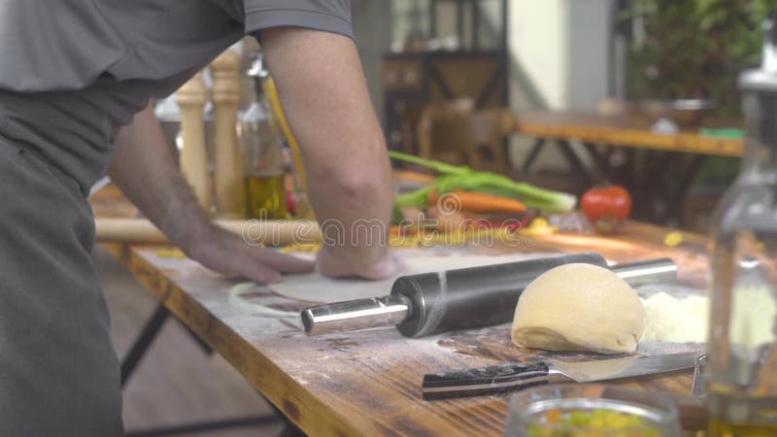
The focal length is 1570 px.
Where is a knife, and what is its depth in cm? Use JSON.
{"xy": [548, 374], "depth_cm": 162.1}
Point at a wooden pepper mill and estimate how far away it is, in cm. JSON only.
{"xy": [226, 138], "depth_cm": 257.9}
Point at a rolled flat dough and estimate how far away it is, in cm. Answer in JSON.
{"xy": [384, 286], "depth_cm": 207.1}
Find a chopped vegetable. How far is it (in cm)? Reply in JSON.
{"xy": [482, 184], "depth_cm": 263.8}
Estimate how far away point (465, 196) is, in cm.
259.2
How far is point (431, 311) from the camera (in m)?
1.813
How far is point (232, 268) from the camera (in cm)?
214.0
